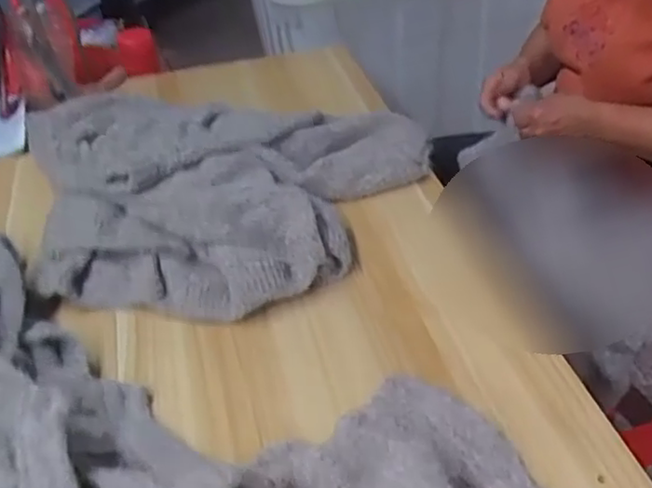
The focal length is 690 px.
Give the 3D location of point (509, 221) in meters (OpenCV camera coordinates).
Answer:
(0.241, -0.030, 0.902)

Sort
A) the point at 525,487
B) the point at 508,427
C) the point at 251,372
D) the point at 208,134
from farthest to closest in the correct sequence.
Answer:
the point at 208,134 → the point at 251,372 → the point at 508,427 → the point at 525,487

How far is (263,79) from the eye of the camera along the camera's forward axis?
1166 millimetres

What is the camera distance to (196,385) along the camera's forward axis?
2.221 ft

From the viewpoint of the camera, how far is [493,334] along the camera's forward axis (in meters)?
0.75

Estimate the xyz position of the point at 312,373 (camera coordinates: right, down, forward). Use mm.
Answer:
(-13, 125, 663)

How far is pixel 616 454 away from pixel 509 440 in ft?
0.30

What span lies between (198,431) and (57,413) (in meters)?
0.16

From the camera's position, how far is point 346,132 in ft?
3.02

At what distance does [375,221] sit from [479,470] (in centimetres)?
34.4

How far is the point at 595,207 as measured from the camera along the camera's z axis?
91.2cm

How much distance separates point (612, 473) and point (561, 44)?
25.13 inches

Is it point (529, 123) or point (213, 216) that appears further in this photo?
point (529, 123)

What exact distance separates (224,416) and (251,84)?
0.66 meters

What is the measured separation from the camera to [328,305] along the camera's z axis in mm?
704

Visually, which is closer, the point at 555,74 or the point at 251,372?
the point at 251,372

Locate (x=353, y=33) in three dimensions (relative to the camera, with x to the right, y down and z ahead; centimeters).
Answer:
(4.9, -37.4, 122.6)

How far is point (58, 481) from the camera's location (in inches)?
18.86

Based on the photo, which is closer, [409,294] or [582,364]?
[409,294]

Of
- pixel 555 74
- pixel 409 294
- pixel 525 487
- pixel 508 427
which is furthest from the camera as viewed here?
pixel 555 74

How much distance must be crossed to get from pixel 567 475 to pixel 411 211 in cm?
38.4

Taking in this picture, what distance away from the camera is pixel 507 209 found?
0.91m

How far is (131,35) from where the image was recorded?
1088 mm
